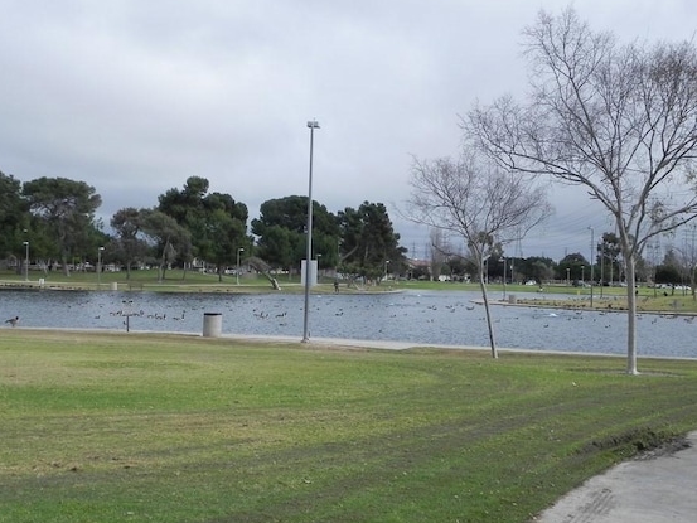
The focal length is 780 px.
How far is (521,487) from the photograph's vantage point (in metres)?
7.84

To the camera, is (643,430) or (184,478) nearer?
(184,478)

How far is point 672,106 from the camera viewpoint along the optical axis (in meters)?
18.8

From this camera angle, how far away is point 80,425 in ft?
31.9

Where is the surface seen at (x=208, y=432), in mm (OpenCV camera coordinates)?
(-1725, 2115, 9575)

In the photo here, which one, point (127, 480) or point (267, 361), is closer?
point (127, 480)

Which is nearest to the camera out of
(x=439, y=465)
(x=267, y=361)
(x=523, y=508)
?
(x=523, y=508)

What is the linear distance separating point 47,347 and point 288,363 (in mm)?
7343

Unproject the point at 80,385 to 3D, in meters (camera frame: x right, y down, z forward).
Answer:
(-4.50, 2.07, 13.02)

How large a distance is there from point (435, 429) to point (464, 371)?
7.49m

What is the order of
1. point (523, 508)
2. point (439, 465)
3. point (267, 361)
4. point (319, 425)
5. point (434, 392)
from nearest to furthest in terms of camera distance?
point (523, 508) < point (439, 465) < point (319, 425) < point (434, 392) < point (267, 361)

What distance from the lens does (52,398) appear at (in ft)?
37.9

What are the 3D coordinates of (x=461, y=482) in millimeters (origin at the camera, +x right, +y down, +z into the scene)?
(1147, 2231, 7846)

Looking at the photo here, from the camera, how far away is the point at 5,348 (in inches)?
790

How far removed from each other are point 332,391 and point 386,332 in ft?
95.7

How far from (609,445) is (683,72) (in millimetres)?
11706

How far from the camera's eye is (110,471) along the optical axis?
762 cm

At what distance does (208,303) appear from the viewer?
7168cm

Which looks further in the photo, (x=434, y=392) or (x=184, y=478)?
(x=434, y=392)

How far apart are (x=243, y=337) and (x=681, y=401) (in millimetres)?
19160

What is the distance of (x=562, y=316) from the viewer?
63117mm

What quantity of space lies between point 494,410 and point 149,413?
5212 mm

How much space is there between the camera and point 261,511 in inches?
260
